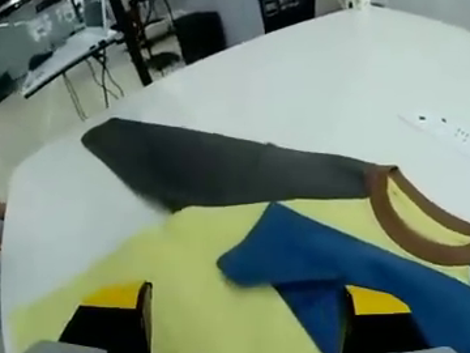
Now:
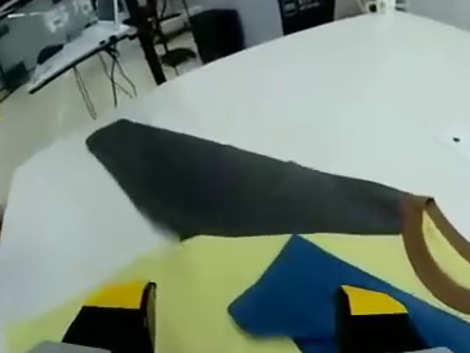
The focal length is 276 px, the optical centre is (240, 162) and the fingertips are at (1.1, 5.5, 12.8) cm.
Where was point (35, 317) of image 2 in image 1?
[40, 298]
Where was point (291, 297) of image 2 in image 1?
[272, 251]
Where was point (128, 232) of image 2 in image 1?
[123, 212]
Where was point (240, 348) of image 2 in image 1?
[228, 297]
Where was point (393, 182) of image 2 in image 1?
[361, 155]
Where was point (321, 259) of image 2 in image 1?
[298, 221]
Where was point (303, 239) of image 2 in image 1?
[281, 205]
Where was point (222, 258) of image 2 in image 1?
[210, 223]
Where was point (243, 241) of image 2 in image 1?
[228, 209]
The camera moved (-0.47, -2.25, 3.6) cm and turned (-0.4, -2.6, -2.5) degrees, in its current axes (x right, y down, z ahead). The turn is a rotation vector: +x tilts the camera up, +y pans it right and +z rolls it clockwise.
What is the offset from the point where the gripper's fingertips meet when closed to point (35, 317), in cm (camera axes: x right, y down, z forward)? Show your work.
Match in image 1: (40, 298)
Lens distortion: too large to triangulate
Depth ≈ 19.0 cm
Right of the camera ≈ -20.9 cm
Down from the camera ≈ 15.8 cm
Offset = (right, down, depth) - fingertips = (-20.9, 15.8, 19.0) - (1.1, 5.5, 12.8) = (-22.0, 10.3, 6.2) cm
Between the fingers? no
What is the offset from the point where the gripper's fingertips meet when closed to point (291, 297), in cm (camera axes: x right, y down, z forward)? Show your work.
Match in image 1: (272, 251)
Lens distortion: too large to triangulate
Depth ≈ 17.7 cm
Right of the camera ≈ 3.7 cm
Down from the camera ≈ 9.6 cm
Offset = (right, down, depth) - fingertips = (3.7, 9.6, 17.7) - (1.1, 5.5, 12.8) = (2.6, 4.1, 4.9) cm
Between the fingers? no
